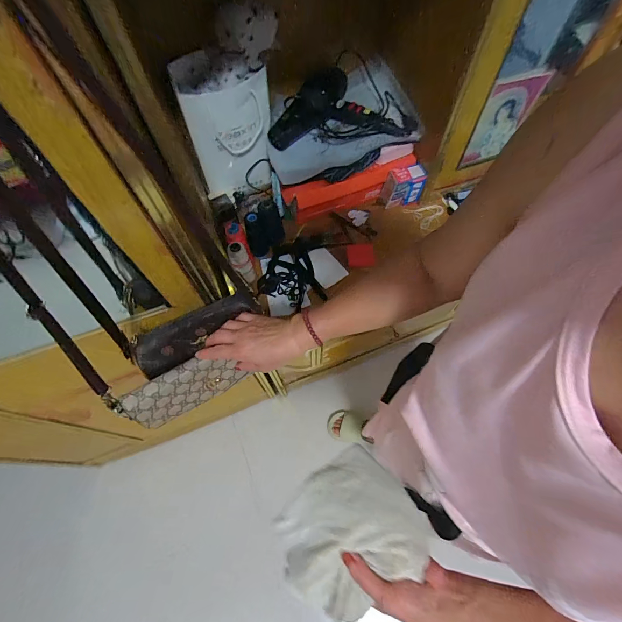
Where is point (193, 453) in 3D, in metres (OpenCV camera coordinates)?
(-0.416, 0.505, 1.142)

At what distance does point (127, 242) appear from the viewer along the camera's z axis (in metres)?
0.413

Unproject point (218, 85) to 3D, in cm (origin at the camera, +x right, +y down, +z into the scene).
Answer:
(-17.6, -42.7, 60.9)

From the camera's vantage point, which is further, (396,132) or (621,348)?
(396,132)

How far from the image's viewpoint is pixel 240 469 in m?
1.162

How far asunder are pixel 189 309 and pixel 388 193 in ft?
1.825

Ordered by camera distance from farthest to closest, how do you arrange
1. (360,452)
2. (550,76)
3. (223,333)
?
(550,76), (223,333), (360,452)

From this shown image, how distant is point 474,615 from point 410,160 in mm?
799

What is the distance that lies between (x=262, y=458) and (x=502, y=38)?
4.215ft

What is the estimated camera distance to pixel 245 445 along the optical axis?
3.897 feet

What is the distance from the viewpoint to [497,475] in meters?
0.241

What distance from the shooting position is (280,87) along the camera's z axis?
824mm

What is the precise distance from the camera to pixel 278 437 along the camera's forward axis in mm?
1237

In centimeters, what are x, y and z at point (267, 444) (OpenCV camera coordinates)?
(-16.3, 50.5, 121.3)

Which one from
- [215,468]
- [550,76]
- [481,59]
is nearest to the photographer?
[481,59]

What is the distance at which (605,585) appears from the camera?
0.174 m

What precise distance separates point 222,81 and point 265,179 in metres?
0.239

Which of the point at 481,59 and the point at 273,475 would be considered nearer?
the point at 481,59

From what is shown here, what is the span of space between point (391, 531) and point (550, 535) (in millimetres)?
172

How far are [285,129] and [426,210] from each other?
392mm

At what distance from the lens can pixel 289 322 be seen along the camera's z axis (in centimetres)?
43.1

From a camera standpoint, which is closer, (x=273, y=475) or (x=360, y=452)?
(x=360, y=452)

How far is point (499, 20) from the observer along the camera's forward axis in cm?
49.1
